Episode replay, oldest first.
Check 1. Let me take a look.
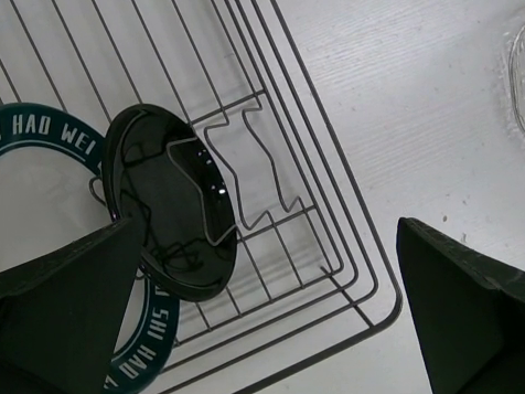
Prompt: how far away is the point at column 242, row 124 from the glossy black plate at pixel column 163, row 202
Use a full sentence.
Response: The actual distance between the glossy black plate at pixel column 163, row 202 and the point at column 242, row 124 is close to 118 mm.

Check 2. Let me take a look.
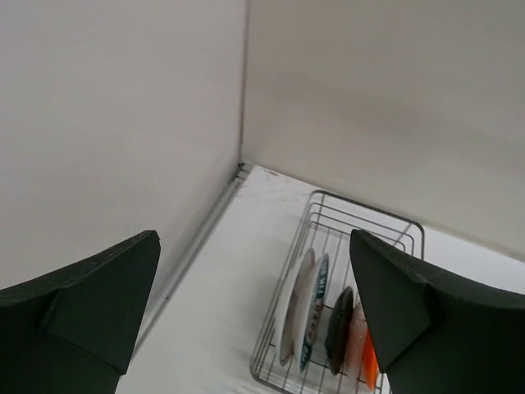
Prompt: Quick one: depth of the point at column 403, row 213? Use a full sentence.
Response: The point at column 403, row 213 lies at roughly 817 mm from the camera.

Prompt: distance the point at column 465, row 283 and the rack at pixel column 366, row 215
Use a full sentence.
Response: The real-world distance between the point at column 465, row 283 and the rack at pixel column 366, row 215 is approximately 760 mm.

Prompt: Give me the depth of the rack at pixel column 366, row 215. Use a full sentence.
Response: The distance from the camera to the rack at pixel column 366, row 215 is 815 mm.

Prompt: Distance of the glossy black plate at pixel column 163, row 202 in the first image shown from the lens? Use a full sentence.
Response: The range from the camera to the glossy black plate at pixel column 163, row 202 in the first image shown is 310 mm.

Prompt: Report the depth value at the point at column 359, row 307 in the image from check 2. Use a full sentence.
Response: Seen from the camera, the point at column 359, row 307 in the image from check 2 lies at a depth of 556 mm.

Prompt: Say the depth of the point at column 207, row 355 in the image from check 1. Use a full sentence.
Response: The photo places the point at column 207, row 355 in the image from check 1 at a depth of 408 mm.

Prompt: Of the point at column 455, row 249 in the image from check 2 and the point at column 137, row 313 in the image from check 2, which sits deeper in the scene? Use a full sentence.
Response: As for the point at column 455, row 249 in the image from check 2 and the point at column 137, row 313 in the image from check 2, the farther away is the point at column 455, row 249 in the image from check 2.

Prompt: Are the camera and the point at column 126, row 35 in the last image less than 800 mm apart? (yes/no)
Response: Yes.

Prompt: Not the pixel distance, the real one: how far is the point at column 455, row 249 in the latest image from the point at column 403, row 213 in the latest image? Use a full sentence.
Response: The distance separating the point at column 455, row 249 in the latest image and the point at column 403, row 213 in the latest image is roughly 145 mm.

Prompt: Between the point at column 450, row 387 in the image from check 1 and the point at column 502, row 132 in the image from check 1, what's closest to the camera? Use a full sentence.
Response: Of the point at column 502, row 132 in the image from check 1 and the point at column 450, row 387 in the image from check 1, the one nearer the lens is the point at column 450, row 387 in the image from check 1.

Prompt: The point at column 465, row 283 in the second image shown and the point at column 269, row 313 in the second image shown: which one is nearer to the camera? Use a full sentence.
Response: Of the point at column 465, row 283 in the second image shown and the point at column 269, row 313 in the second image shown, the lower depth value goes to the point at column 465, row 283 in the second image shown.

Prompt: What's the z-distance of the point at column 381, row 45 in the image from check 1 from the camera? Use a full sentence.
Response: From the look of it, the point at column 381, row 45 in the image from check 1 is 386 mm from the camera.

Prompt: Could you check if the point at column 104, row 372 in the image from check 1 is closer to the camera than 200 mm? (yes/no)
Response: Yes.

